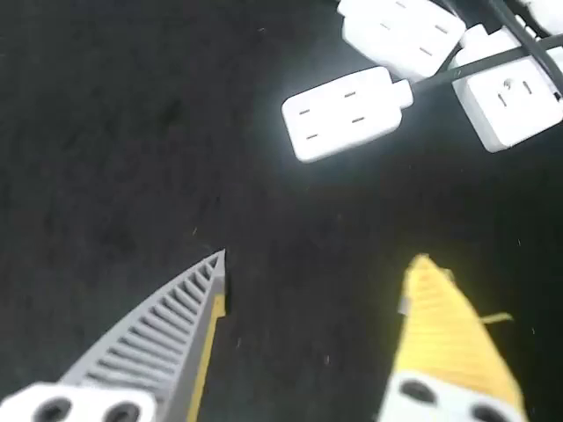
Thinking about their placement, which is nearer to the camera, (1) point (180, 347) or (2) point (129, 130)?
(1) point (180, 347)

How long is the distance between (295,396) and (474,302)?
101 millimetres

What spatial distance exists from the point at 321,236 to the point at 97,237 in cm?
11.8

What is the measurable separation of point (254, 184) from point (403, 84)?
0.085 meters

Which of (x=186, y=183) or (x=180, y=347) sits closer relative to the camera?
(x=180, y=347)

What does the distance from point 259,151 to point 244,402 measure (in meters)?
0.129

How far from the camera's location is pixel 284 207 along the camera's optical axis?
204mm

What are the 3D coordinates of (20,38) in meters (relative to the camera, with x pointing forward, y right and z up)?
(0.218, -0.136, 0.091)

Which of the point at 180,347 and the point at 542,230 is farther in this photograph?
the point at 542,230

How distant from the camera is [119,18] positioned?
0.213m

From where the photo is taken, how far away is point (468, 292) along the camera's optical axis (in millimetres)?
196

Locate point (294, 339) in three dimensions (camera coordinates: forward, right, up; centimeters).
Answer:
(20.4, 1.2, -6.8)

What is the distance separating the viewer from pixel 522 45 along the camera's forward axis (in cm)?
17.7

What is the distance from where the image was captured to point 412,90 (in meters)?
0.193

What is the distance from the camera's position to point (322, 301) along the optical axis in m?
0.203

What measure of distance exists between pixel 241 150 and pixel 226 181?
1.8cm

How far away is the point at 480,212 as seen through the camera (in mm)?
196

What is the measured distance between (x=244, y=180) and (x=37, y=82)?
125mm

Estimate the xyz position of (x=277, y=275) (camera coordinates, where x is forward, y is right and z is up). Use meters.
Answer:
(0.205, 0.003, -0.036)

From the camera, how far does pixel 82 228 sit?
214mm

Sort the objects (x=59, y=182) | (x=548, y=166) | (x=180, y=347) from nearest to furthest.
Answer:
(x=180, y=347) → (x=548, y=166) → (x=59, y=182)

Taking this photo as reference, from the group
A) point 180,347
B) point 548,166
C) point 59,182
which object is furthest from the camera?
point 59,182

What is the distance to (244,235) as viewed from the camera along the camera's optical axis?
8.12 inches
